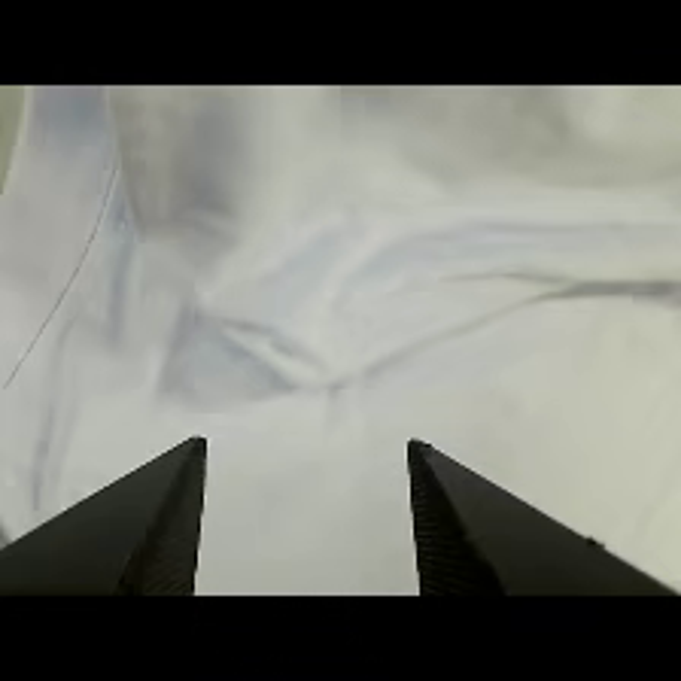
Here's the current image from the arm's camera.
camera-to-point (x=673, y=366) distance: 0.35 metres
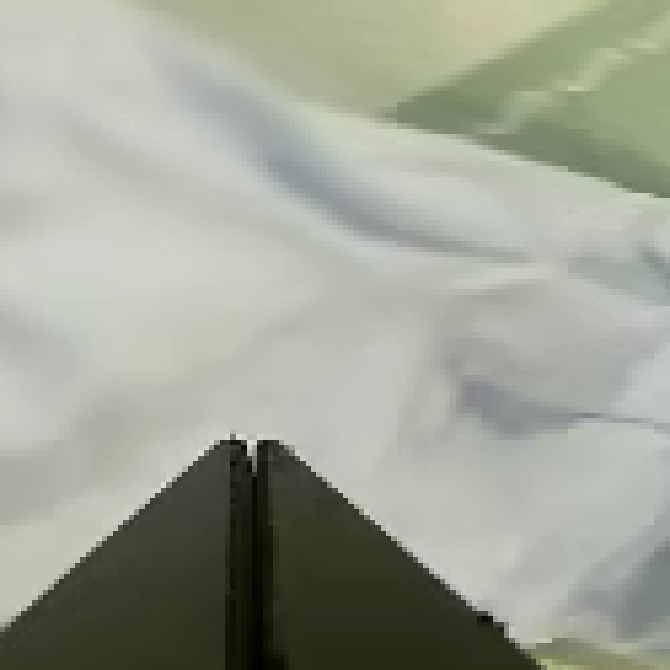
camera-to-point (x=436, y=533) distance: 0.42 metres
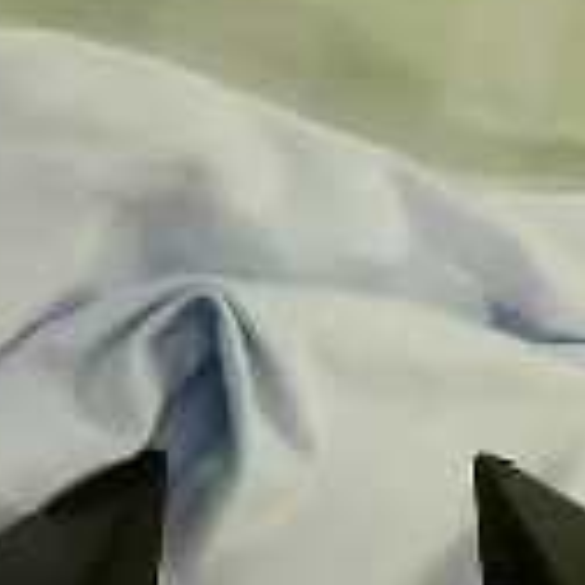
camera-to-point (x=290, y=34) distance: 0.23 metres
